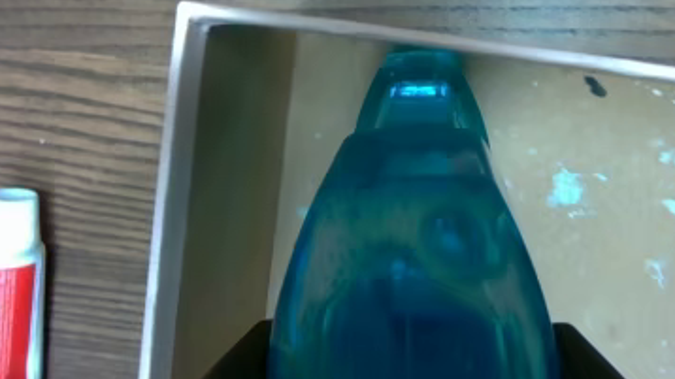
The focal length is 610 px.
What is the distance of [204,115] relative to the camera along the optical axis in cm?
12.4

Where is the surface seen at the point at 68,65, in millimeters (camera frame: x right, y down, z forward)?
(-95, -45, 226)

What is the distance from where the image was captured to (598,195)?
20.8 centimetres

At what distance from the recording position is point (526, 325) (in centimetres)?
6.0

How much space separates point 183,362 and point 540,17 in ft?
0.501

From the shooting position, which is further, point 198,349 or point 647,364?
point 647,364

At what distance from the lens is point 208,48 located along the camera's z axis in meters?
0.119

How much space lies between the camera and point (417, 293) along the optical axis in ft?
0.191

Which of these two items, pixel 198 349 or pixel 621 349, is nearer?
pixel 198 349

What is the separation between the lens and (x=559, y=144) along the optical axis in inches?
8.13

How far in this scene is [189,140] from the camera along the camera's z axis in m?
0.120

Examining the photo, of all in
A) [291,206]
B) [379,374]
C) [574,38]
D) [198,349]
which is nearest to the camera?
[379,374]

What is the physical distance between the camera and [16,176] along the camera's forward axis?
0.778 feet

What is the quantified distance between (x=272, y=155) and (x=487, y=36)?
8.4 cm

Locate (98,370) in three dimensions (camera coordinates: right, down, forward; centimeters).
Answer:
(-8.9, 6.7, 24.9)

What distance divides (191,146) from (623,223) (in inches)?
6.22

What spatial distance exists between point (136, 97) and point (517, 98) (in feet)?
0.442
